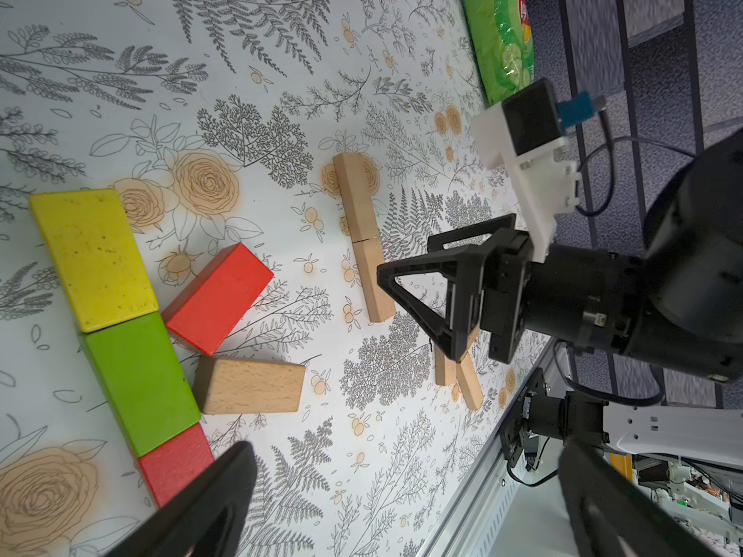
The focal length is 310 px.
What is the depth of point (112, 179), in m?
0.17
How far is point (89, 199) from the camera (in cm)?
14.4
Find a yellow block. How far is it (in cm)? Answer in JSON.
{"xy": [83, 223], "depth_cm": 14.2}
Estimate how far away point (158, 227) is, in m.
0.19
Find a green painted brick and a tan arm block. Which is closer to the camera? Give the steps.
Green painted brick: pixel (130, 351), depth ≈ 15.1 cm
Tan arm block: pixel (347, 161), depth ≈ 28.1 cm
Comparison: 15.1 < 28.1
Closer: green painted brick
